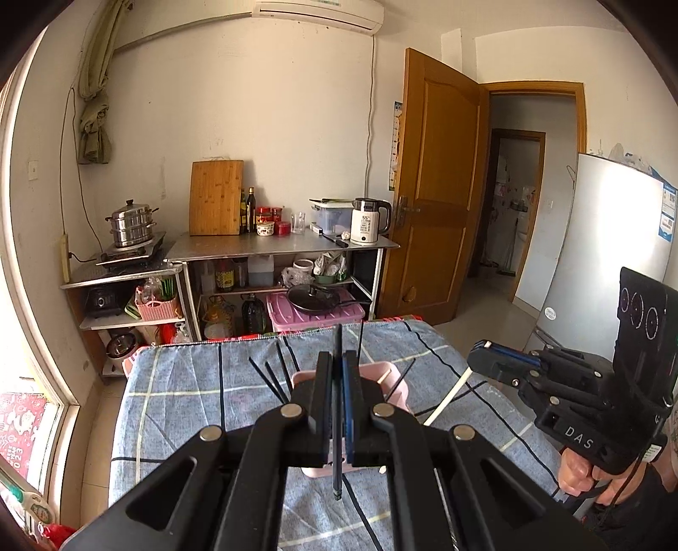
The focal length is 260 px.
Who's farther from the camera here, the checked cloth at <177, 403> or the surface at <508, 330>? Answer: The surface at <508, 330>.
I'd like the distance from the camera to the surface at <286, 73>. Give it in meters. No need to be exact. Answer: 1.15 meters.
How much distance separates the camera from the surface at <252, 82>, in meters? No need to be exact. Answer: 1.11 meters.
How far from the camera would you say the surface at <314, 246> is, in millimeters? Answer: 1300 millimeters.
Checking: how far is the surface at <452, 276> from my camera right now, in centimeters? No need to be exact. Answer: 186 centimeters.
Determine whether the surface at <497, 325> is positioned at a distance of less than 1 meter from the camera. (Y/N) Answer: N.
